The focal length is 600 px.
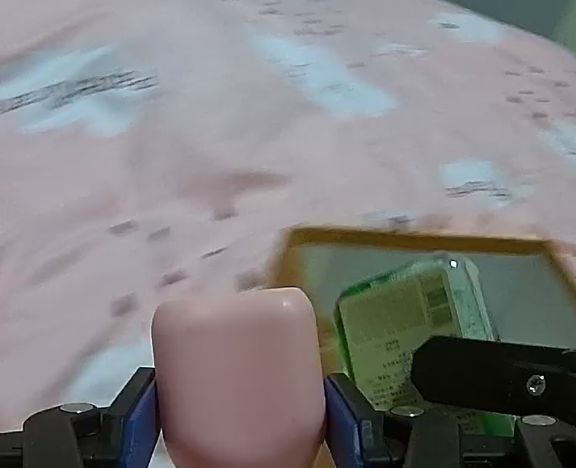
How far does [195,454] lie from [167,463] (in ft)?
0.769

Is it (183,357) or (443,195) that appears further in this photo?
(443,195)

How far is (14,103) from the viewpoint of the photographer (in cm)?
53.5

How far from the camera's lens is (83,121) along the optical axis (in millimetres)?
548

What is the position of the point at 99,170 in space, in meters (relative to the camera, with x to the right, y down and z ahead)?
(-0.167, -0.057, 0.519)

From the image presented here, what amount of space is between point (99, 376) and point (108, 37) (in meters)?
0.387

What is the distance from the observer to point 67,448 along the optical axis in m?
0.085

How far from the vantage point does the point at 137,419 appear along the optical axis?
109 millimetres

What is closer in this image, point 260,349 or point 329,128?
point 260,349

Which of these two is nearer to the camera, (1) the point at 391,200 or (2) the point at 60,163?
(2) the point at 60,163

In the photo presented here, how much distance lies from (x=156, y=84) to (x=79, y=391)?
34.5 cm

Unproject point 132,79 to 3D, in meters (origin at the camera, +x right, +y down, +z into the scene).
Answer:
(-0.154, -0.154, 0.573)

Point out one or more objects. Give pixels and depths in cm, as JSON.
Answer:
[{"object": "pink cloud-printed bedspread", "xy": [19, 153], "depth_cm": 49.5}, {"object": "squat pale-pink plastic bottle", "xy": [237, 388], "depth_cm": 12.5}]

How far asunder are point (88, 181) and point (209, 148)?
11.7 centimetres

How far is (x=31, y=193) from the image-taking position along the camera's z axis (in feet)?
1.525

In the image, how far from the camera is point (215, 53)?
62.3cm

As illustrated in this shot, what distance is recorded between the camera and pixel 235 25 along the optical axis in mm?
689

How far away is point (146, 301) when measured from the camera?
0.380 metres
